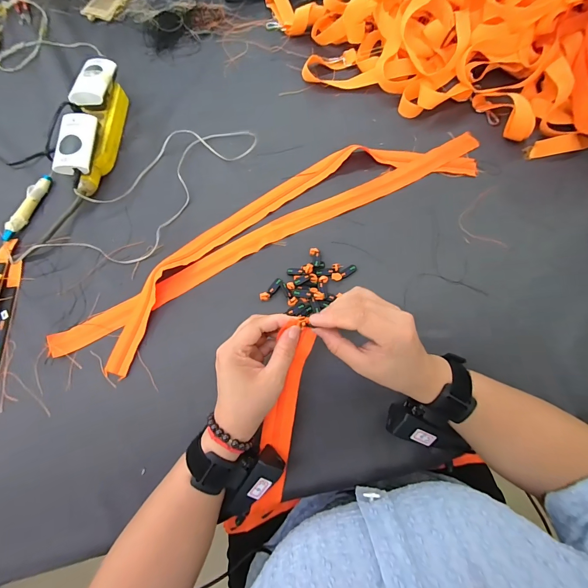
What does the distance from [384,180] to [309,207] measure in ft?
0.42

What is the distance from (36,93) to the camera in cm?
57.2

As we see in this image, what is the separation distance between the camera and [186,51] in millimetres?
594

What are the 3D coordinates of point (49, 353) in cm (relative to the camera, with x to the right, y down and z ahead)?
(-32.4, 8.0, 41.4)

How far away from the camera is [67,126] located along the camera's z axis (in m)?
0.48

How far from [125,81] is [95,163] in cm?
19.8

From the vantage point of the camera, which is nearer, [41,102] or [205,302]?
[205,302]

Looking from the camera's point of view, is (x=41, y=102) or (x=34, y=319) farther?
(x=41, y=102)

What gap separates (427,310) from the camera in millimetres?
428

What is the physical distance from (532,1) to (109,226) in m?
0.72

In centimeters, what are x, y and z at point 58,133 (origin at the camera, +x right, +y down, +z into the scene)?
(-35.5, -24.1, 47.5)

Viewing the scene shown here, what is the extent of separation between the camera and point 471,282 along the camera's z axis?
1.425 ft

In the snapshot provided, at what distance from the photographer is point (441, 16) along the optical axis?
512 mm

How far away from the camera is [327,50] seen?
0.58 metres

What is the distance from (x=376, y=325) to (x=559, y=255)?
0.35 metres

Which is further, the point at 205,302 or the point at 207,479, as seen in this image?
the point at 205,302

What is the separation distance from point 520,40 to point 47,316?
81.3 cm

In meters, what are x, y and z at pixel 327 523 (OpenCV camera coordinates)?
(0.031, 0.212, 0.286)

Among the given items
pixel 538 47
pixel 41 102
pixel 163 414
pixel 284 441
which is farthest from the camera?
pixel 41 102

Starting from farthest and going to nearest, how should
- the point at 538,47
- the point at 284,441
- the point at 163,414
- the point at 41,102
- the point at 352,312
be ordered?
the point at 41,102
the point at 538,47
the point at 163,414
the point at 284,441
the point at 352,312

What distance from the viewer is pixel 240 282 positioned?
0.44 metres

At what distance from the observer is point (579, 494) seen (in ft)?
0.95

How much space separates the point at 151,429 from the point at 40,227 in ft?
1.20
